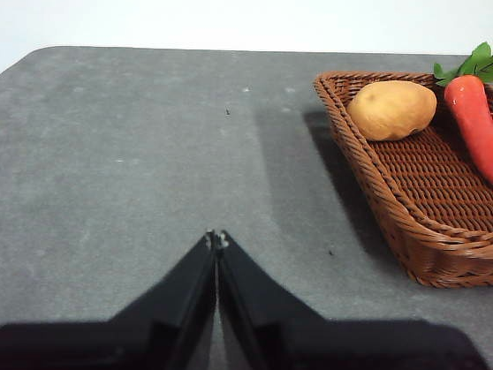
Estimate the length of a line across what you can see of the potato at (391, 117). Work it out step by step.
Real size ≈ 6.1 cm
Endpoints: (391, 80), (391, 139)
Size in the image = 139 − 80 = 59 px
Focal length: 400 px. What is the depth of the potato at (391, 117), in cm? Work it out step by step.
Distance from the camera = focal length × real size / size in the image = 400 × 6.1 / 59 = 41.4 cm
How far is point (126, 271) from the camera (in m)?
0.28
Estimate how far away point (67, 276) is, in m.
0.27
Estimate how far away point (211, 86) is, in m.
0.58
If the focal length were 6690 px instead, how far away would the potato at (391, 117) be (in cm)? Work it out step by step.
Distance from the camera = focal length × real size / size in the image = 6690 × 6.1 / 59 = 691.7 cm
